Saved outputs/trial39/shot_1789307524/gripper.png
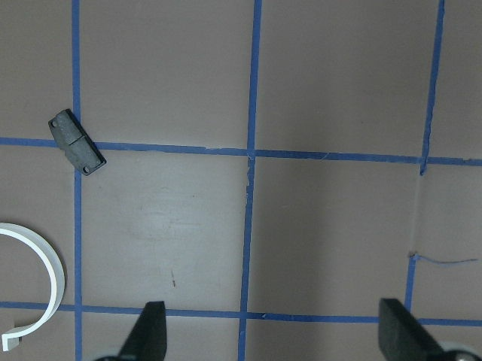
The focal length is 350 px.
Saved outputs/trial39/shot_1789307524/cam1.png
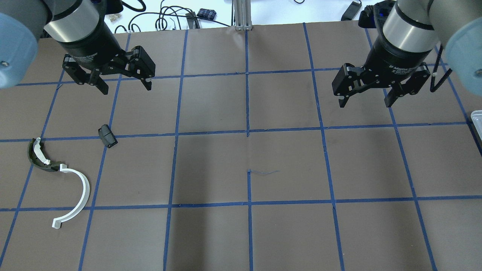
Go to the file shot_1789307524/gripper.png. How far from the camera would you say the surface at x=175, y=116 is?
47.9 cm, roughly.
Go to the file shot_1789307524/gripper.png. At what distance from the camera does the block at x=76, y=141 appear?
It's 47.1 cm away.
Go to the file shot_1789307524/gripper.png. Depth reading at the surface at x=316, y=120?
48.0 cm from the camera.
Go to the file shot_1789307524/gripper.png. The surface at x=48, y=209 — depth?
About 49.3 cm.
